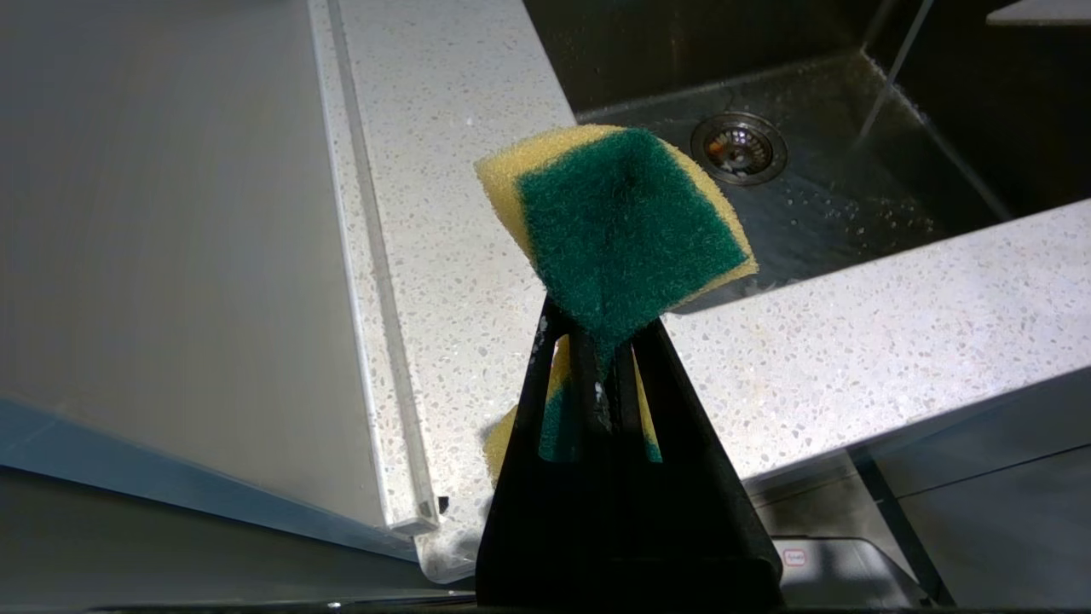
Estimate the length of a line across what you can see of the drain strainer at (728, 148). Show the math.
True size ≈ 12.0 cm
Opposite edges: (691, 148), (786, 148)
Apparent size = 786 - 691 = 95 px
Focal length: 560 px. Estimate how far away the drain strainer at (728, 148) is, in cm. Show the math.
Depth = focal length × true size / apparent size = 560 × 12.0 / 95 = 70.7 cm
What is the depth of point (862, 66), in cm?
75.0
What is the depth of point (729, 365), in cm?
27.9
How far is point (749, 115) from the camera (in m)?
0.716
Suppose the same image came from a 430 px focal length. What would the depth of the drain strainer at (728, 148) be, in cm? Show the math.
Depth = focal length × true size / apparent size = 430 × 12.0 / 95 = 54.3 cm
